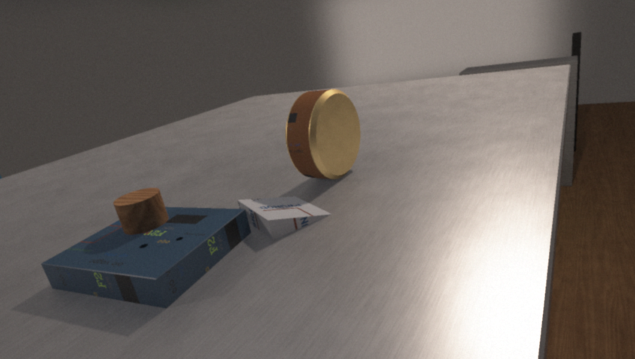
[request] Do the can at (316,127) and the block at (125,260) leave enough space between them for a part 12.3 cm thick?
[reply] No
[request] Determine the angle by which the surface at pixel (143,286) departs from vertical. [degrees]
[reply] Roughly 0 deg
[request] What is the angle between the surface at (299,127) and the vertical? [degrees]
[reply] Roughly 26 deg
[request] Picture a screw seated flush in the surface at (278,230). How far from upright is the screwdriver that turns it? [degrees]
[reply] Roughly 90 deg
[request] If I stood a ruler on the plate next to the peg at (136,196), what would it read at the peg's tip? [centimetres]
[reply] Roughly 2.4 cm
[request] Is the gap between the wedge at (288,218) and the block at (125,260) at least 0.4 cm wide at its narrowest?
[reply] Yes
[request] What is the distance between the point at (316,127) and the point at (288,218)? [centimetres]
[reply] Roughly 9.2 cm
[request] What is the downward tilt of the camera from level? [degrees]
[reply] Roughly 19 deg
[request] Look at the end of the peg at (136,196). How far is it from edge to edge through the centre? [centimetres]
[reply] Roughly 3.3 cm
